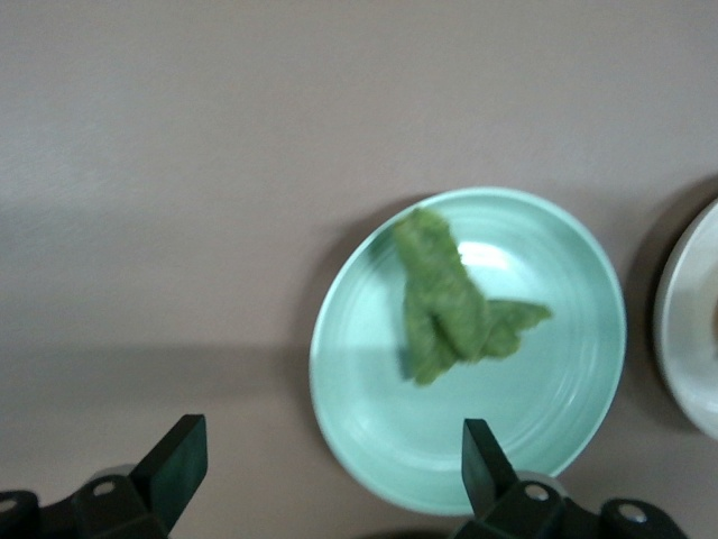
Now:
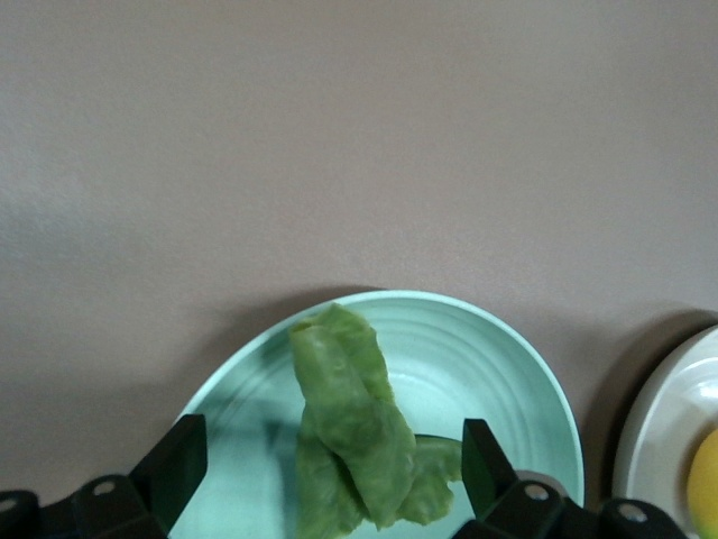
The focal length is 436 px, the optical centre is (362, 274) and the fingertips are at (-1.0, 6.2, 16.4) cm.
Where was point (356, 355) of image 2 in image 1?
[438, 242]
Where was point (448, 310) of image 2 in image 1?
[502, 201]
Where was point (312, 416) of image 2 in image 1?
[412, 287]
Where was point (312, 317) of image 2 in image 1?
[403, 218]
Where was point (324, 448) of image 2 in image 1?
[423, 309]
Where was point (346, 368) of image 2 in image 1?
[433, 250]
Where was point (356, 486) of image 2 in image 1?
[449, 336]
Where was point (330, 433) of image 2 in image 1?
[427, 297]
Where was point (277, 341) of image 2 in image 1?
[381, 239]
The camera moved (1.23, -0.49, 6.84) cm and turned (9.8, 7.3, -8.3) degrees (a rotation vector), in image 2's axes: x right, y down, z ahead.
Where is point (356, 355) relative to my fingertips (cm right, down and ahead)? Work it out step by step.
In image 1: (438, 242)
Lens distortion: small
Corrected for the turn = (438, 242) rotated by (-9.8, -7.3, 8.3) degrees = (380, 324)
Disparity in y = 324 - 355 = -31 px
Pixels from centre = 324 - 274 = 50 px
Depth = (focal length × move down - pixels from centre × move ahead) / disparity = (436 × (-0.49) - 50 × 6.84) / (-31) = (-213.64 - 342) / (-31) = -555.64 / (-31) = 17.9 cm
Right of the camera = (x - centre x) × depth / focal length = (356 - 362) × 17.9 / 436 = -0.2 cm
Down from the camera = (y - centre y) × depth / focal length = (355 - 274) × 17.9 / 436 = 3.3 cm
From the fingertips = (right, down, depth) - fingertips = (-0.2, 3.3, 17.9) - (-1.0, 6.2, 16.4) = (0.8, -2.9, 1.5) cm
If I closed now, would that point be between the fingertips? no
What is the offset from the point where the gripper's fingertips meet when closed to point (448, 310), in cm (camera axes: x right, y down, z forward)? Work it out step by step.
In image 1: (502, 201)
Lens distortion: small
Corrected for the turn = (502, 201) rotated by (-9.8, -7.3, 8.3) degrees = (445, 293)
Disparity in y = 293 - 310 = -17 px
Pixels from centre = 293 - 274 = 19 px
Depth = (focal length × move down - pixels from centre × move ahead) / disparity = (436 × (-0.49) - 19 × 6.84) / (-17) = (-213.64 - 129.96) / (-17) = -343.6 / (-17) = 20.2 cm
Right of the camera = (x - centre x) × depth / focal length = (448 - 362) × 20.2 / 436 = 4.0 cm
Down from the camera = (y - centre y) × depth / focal length = (310 - 274) × 20.2 / 436 = 1.7 cm
From the fingertips = (right, down, depth) - fingertips = (4.0, 1.7, 20.2) - (-1.0, 6.2, 16.4) = (5.0, -4.5, 3.8) cm
If I closed now, would that point be between the fingertips? no
